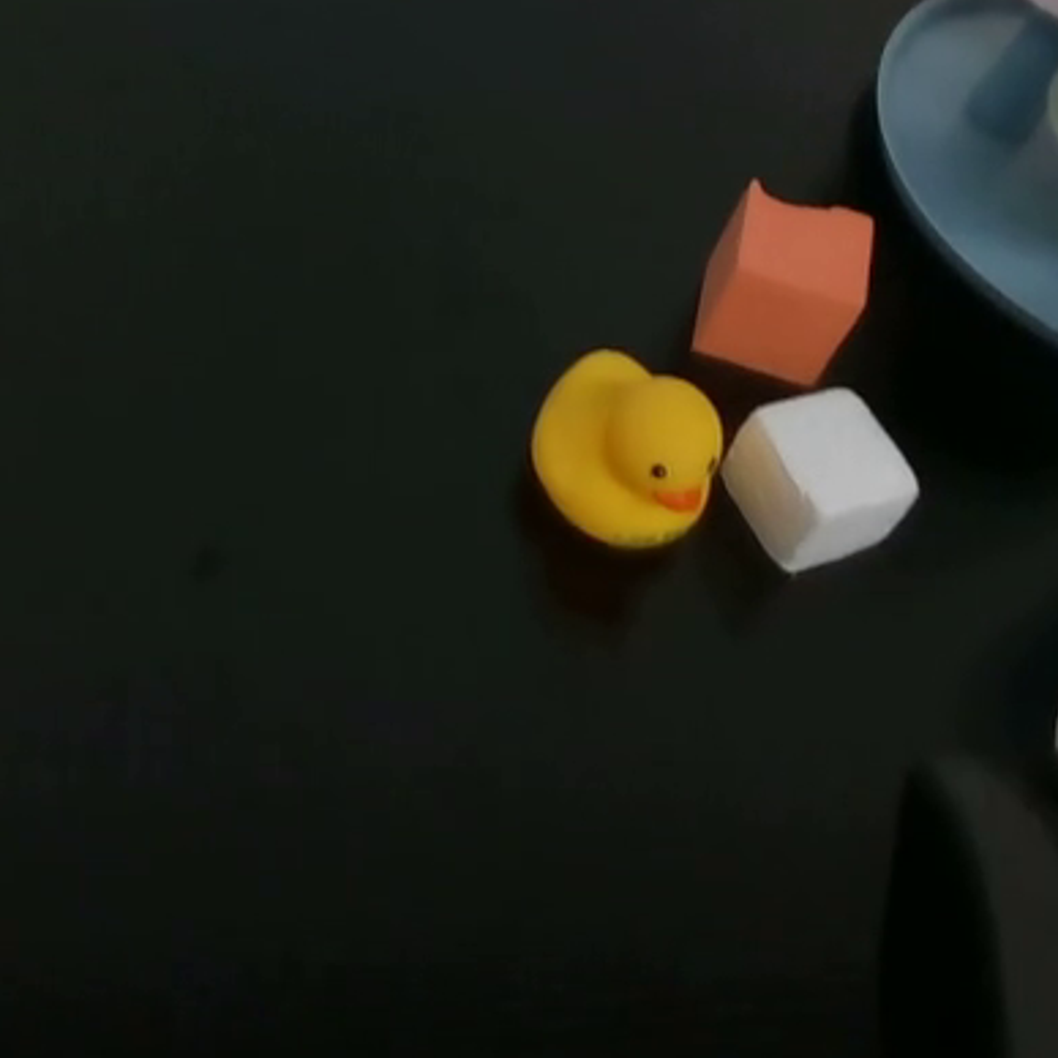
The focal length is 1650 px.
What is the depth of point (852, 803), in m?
0.368
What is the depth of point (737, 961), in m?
0.339
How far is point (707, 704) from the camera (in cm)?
37.7
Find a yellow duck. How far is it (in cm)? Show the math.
Location: (628, 440)
Edge pixels: (588, 535), (657, 378)
Apparent span = sqrt((657 - 588)**2 + (535 - 378)**2) = 171 px
Real span ~ 4.1 cm
Depth = focal length * real span / apparent span = 1650 * 4.1 / 171 = 39.6 cm
